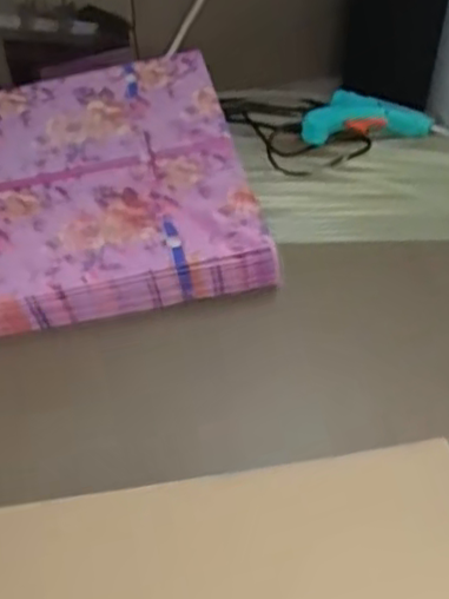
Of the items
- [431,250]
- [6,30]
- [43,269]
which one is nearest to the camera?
[43,269]

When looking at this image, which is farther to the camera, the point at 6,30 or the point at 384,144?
the point at 6,30

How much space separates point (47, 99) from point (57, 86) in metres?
0.02

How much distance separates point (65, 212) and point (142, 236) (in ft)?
0.28

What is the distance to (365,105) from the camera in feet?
2.57

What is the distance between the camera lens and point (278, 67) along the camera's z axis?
2.952ft

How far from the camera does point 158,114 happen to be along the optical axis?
757 millimetres

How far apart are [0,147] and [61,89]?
0.309 ft

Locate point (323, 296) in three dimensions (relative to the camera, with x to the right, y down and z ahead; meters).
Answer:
(0.084, -0.003, 0.690)

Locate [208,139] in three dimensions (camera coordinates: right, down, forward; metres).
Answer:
(-0.015, -0.148, 0.726)

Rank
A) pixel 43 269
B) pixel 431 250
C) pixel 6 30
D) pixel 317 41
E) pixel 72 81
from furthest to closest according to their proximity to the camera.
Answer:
pixel 6 30 > pixel 317 41 > pixel 72 81 > pixel 431 250 > pixel 43 269

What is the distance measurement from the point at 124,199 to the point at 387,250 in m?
0.24

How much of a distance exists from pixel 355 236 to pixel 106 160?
0.24 m

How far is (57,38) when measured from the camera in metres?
1.79

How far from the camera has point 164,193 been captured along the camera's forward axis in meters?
0.68

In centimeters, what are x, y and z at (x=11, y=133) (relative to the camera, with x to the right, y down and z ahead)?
(-21.0, -16.3, 76.0)

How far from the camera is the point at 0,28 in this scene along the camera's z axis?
1838mm

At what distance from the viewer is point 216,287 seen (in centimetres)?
64.9

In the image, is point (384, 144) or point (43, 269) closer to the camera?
point (43, 269)

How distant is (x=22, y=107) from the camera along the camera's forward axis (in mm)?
775

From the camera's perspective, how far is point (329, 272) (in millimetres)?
706

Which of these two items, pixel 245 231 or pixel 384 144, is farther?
pixel 384 144

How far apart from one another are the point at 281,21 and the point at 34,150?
1.013ft
